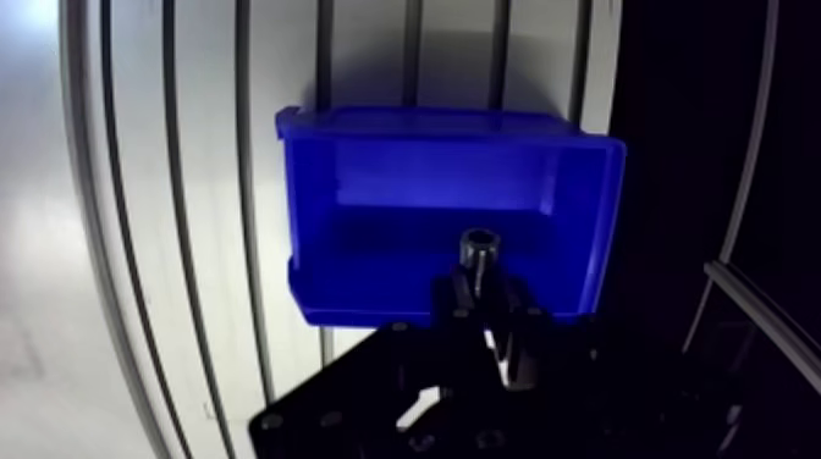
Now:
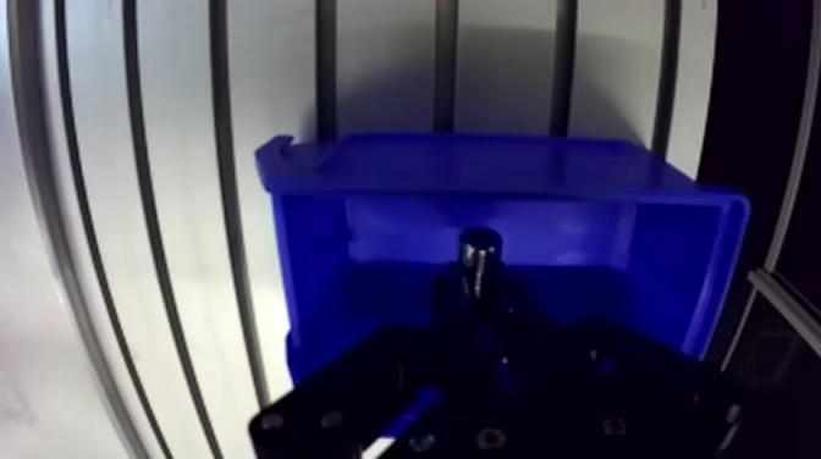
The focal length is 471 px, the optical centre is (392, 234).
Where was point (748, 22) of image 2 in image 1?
[703, 27]
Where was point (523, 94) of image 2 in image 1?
[468, 79]
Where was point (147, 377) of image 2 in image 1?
[156, 318]
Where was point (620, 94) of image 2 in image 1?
[542, 79]
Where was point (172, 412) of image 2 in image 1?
[177, 350]
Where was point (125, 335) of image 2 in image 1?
[141, 279]
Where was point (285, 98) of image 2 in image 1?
[292, 79]
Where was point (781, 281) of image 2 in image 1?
[736, 272]
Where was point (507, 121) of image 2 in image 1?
[456, 99]
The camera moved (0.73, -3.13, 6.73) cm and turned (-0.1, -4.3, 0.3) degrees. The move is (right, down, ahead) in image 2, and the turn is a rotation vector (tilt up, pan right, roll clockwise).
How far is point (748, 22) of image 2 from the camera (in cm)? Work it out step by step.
In image 1: (703, 27)
Lens distortion: too large to triangulate
Estimated depth ≈ 88.1 cm
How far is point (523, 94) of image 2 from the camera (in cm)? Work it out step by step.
In image 1: (468, 79)
Lens distortion: too large to triangulate
Estimated depth ≈ 18.5 cm
